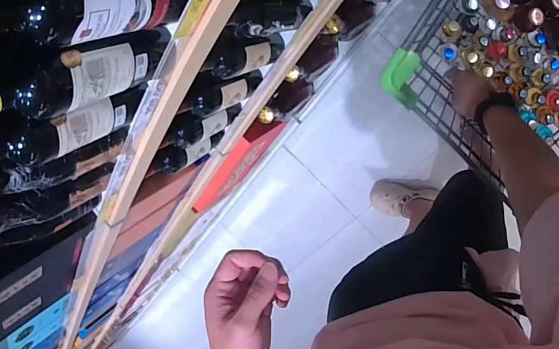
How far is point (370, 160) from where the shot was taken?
147.7 cm

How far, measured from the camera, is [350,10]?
97.2 centimetres

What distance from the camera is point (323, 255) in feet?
5.783

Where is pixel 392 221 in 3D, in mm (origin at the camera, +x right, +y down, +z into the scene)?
(421, 178, 1430)

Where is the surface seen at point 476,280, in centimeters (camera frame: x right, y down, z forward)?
(24.1, 13.3, 43.0)

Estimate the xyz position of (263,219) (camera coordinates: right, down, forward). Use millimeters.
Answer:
(-77, 214, 1881)

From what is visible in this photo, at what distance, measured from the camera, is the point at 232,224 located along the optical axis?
199.0cm

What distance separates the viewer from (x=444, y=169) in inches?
54.46

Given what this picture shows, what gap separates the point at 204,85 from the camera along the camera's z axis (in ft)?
2.447

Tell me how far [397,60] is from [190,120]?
0.454m

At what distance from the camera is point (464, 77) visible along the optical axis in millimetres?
590

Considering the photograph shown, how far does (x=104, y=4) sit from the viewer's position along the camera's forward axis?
0.317m

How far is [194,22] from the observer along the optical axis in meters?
0.442
